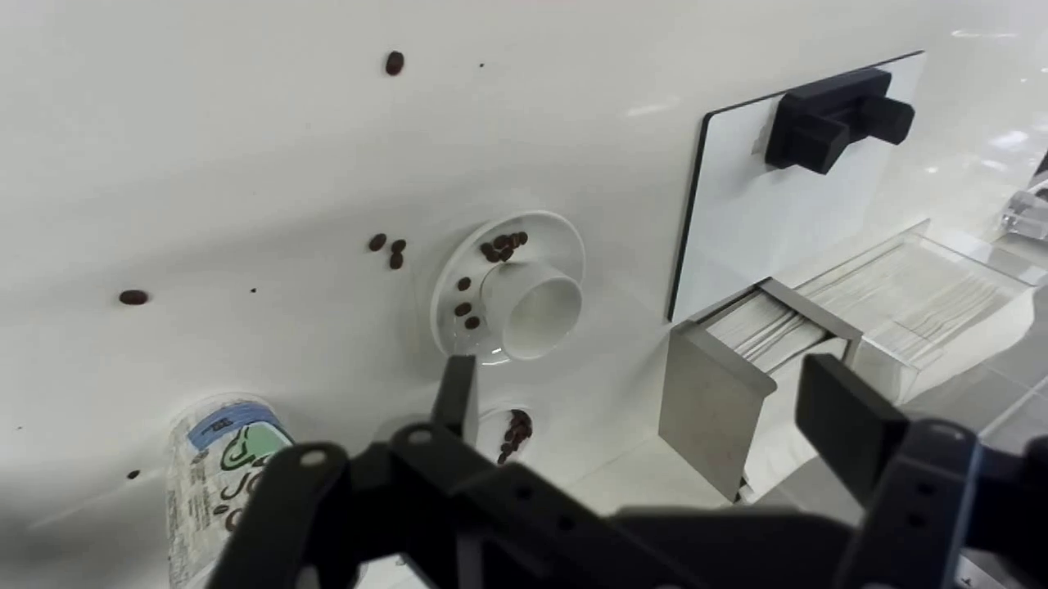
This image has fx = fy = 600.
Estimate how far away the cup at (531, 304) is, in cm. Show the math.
Real size ~ 7.0 cm
Opposite edges: (531, 262), (531, 359)
Size in the image = 359 - 262 = 97 px
Distance from the camera = focal length * real size / size in the image = 600 * 7.0 / 97 = 43.3 cm
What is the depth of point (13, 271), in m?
0.252
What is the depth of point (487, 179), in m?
0.362
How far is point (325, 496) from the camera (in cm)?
9.7
